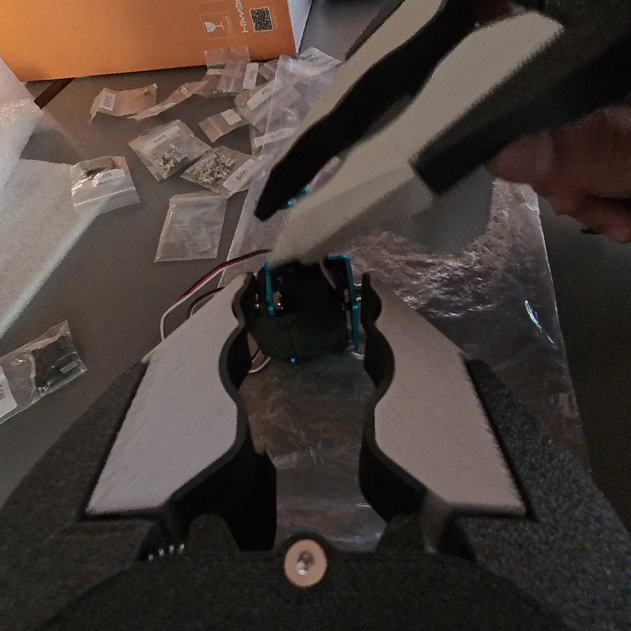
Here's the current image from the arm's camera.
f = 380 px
Input: Hey, which is nearer the camera, point (225, 114) or point (368, 294)?
Output: point (368, 294)
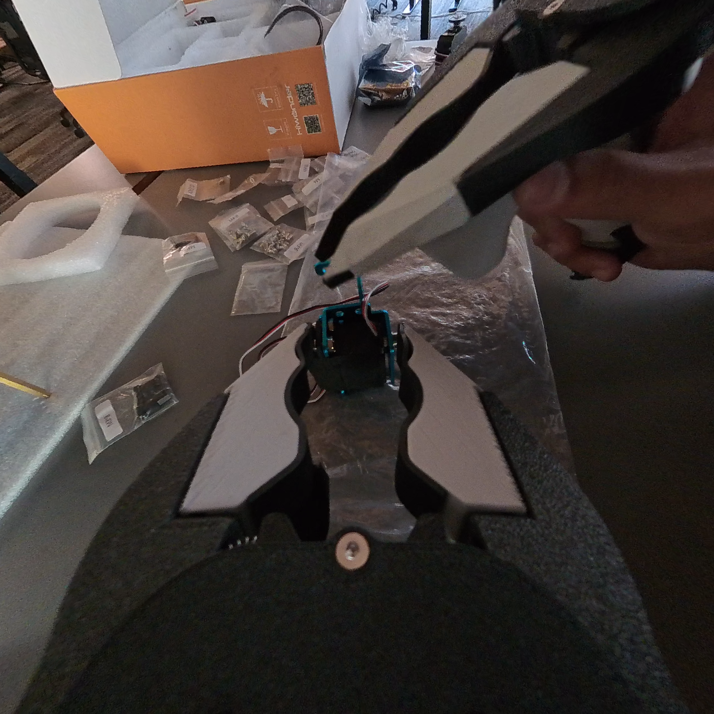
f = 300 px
Input: Hey, which is nearer the camera, point (179, 300) or the orange box @ (200, 112)?
Output: point (179, 300)
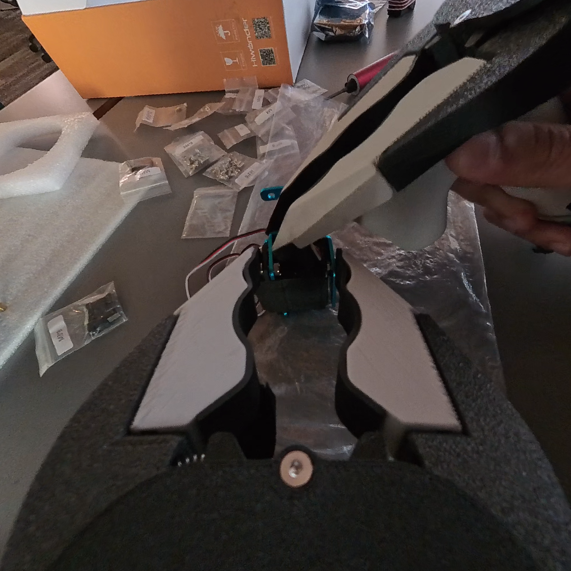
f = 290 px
Input: Hey, which is nearer the camera, the blue metal bracket @ (270, 255) or point (304, 29)?
Output: the blue metal bracket @ (270, 255)
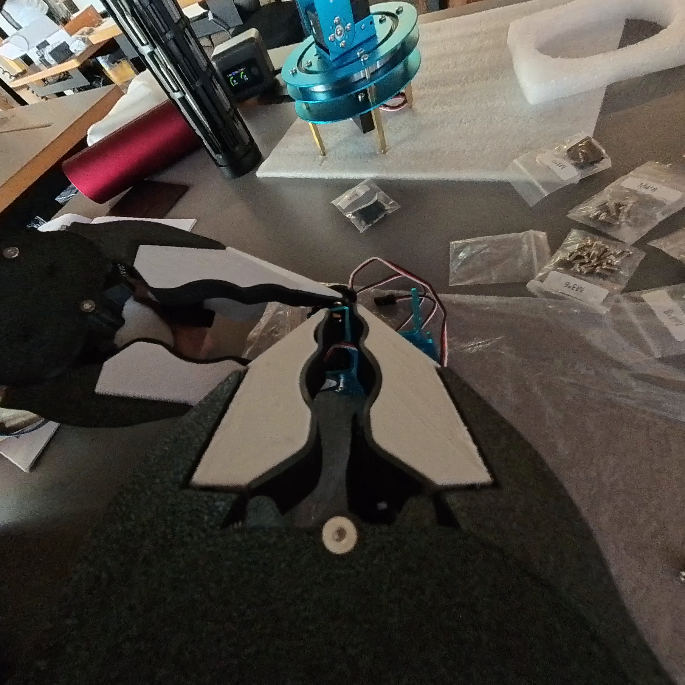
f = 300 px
Input: Hey, which is nearer the camera, the black cylinder @ (184, 68) or the blue bracket @ (347, 370)?
Output: the blue bracket
